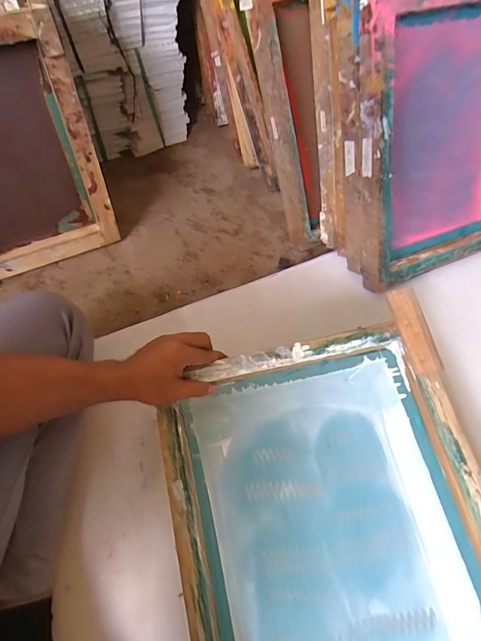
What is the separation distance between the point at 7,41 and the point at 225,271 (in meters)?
0.512

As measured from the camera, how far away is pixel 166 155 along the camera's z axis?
971 millimetres

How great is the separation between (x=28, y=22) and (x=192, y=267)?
1.545 ft

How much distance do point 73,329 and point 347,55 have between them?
559 mm

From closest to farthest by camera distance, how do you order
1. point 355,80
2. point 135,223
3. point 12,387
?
1. point 12,387
2. point 355,80
3. point 135,223

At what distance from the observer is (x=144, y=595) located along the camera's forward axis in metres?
0.520

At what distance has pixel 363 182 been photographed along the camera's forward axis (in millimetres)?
659

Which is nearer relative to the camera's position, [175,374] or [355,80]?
[175,374]

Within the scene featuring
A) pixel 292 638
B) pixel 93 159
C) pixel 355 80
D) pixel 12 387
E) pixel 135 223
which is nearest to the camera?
pixel 12 387

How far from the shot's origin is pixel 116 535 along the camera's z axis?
1.819 feet

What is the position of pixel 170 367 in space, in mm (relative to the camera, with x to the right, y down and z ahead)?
(-92, 58, 517)

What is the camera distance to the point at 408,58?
59.6 centimetres

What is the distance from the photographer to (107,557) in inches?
21.25

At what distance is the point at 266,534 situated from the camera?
1.651ft

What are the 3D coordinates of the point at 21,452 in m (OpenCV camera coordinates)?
(-0.267, 0.158, 0.483)

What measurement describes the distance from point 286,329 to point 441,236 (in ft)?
1.161

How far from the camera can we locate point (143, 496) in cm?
57.9

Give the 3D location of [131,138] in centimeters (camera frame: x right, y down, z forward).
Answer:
(-26.8, -45.0, 93.9)

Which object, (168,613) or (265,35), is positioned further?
(265,35)

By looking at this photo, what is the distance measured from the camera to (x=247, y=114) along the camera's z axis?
2.677ft

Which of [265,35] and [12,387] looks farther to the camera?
[265,35]

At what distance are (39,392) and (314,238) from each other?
0.585m

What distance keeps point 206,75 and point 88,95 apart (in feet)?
0.971
